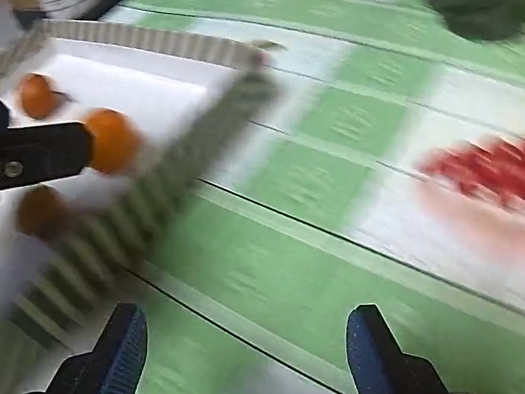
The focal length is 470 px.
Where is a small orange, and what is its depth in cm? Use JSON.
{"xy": [114, 138], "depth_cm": 24.0}
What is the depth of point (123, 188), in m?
0.192
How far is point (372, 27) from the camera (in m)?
0.300
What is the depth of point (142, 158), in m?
0.256
